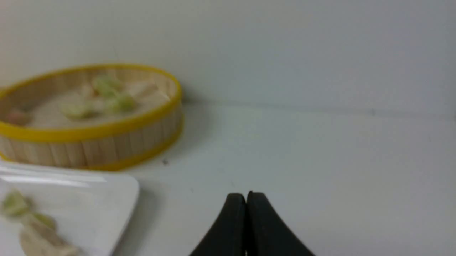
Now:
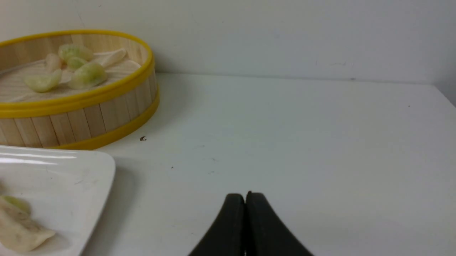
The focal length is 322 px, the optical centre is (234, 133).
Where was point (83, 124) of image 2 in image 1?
[111, 148]
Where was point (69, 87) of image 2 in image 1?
[100, 115]
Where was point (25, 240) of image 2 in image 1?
[49, 254]
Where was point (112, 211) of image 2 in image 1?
[132, 231]
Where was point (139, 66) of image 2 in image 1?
[166, 97]
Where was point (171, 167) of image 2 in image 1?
[191, 191]
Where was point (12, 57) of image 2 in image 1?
[51, 87]
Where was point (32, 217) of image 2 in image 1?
[57, 233]
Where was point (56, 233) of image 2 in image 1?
[78, 249]
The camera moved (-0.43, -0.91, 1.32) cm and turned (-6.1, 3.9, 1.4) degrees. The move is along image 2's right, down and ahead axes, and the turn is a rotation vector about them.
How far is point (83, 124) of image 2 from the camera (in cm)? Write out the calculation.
Match in image 1: (111, 148)
Lens distortion: small
Corrected for the turn = (111, 148) rotated by (6.1, -3.9, -1.4) degrees = (85, 117)
Disparity in y = 117 - 124 = -7 px, too small to triangulate
Depth by eye ≈ 38.2 cm
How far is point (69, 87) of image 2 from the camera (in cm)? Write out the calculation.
Match in image 1: (100, 115)
Lens distortion: small
Corrected for the turn = (100, 115) rotated by (6.1, -3.9, -1.4) degrees = (71, 83)
Disparity in y = 83 - 87 = -4 px, too small to triangulate
Depth by eye ≈ 46.6 cm
